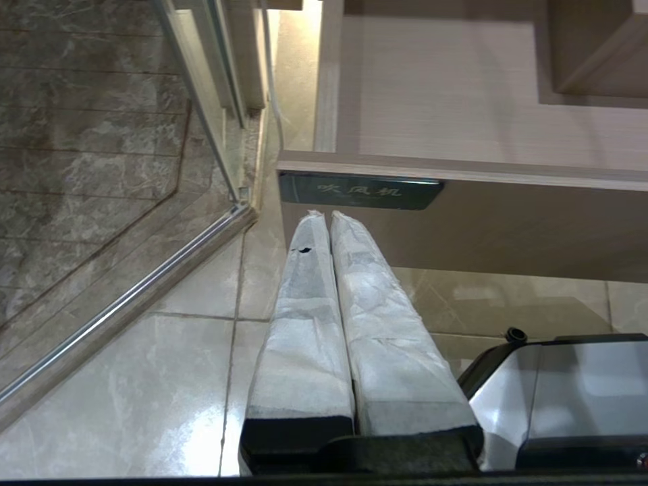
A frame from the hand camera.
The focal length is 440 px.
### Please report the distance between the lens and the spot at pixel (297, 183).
0.250 meters

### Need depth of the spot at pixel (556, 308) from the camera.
0.644 meters

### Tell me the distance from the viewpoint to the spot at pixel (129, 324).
0.580 meters

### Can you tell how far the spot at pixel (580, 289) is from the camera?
0.652 meters

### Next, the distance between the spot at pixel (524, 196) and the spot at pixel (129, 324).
0.516 meters

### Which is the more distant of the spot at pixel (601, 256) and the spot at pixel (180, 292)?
the spot at pixel (180, 292)

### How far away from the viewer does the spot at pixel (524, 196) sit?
0.265 meters

